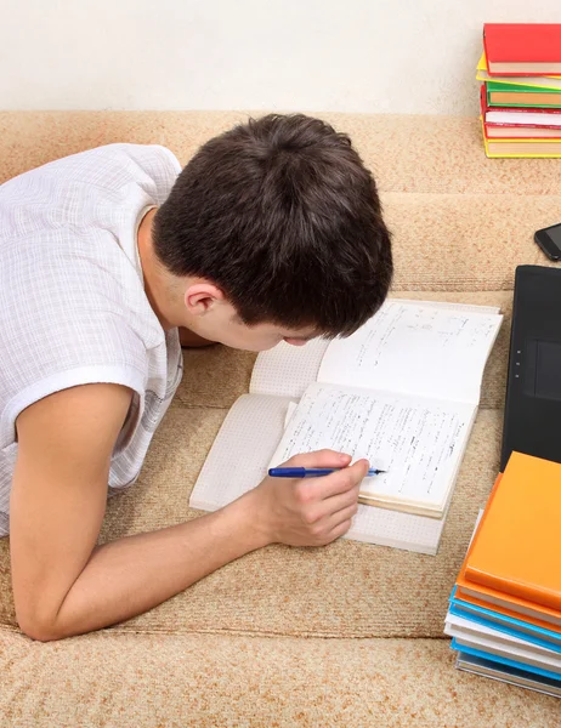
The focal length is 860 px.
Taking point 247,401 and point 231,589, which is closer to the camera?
point 231,589

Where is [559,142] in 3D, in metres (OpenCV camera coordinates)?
(0.55, -0.44, 1.71)

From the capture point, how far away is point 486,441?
120 cm

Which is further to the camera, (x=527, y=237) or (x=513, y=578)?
(x=527, y=237)

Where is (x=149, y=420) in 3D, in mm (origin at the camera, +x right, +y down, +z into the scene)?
(-179, 78, 1179)

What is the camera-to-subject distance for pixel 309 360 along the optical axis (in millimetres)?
1350

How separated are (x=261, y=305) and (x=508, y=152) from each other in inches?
38.1

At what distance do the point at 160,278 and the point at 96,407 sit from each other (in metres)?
0.20

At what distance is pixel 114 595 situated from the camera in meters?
1.02

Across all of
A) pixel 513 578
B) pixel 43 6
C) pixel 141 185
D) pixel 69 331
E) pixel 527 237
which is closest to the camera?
pixel 513 578

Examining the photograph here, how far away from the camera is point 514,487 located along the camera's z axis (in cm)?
84

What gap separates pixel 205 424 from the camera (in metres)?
1.31

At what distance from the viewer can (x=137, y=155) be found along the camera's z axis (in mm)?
1306

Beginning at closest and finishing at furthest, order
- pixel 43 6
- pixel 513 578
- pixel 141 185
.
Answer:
pixel 513 578, pixel 141 185, pixel 43 6

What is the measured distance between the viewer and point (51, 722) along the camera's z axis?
2.89 feet

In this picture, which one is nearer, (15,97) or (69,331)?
(69,331)

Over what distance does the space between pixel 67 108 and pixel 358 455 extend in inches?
53.7

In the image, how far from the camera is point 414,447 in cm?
114

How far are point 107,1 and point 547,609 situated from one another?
164 centimetres

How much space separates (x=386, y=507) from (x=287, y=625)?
0.20m

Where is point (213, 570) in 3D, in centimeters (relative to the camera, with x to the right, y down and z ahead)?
(-9, 26, 109)

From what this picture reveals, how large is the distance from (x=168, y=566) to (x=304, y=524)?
6.9 inches

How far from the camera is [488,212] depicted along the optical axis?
1514 millimetres
